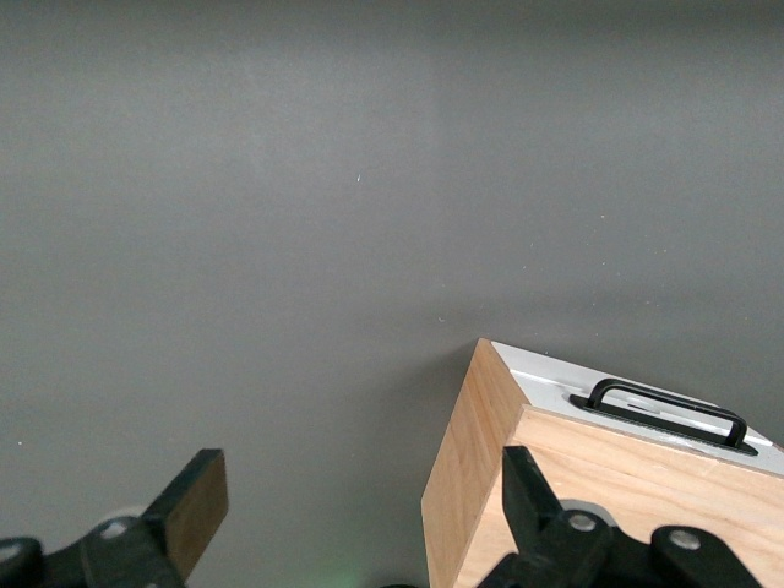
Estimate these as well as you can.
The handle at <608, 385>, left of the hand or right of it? right
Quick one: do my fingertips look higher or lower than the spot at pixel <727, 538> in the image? higher
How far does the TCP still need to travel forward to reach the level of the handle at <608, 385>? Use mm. 295
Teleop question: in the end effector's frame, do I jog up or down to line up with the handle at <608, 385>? down
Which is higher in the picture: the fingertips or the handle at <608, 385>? the handle at <608, 385>
